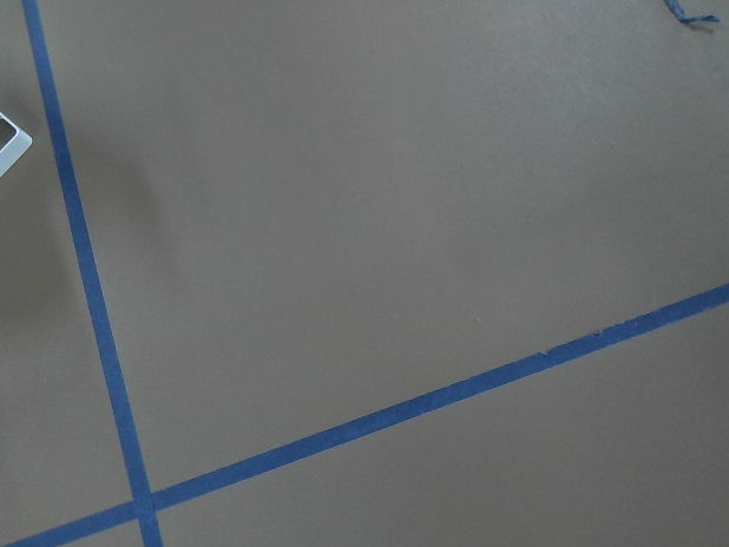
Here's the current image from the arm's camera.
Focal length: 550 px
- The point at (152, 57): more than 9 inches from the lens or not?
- Yes
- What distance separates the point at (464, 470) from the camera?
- About 292 millimetres from the camera.
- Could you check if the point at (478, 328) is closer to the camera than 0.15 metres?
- No
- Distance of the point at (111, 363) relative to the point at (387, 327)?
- Roughly 160 millimetres in a straight line.
